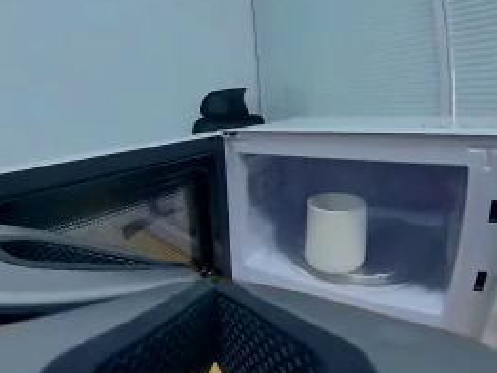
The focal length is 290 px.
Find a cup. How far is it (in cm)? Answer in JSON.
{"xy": [336, 233], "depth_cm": 36.3}
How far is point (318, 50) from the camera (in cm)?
134.3
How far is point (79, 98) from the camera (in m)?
1.65
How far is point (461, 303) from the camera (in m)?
0.25
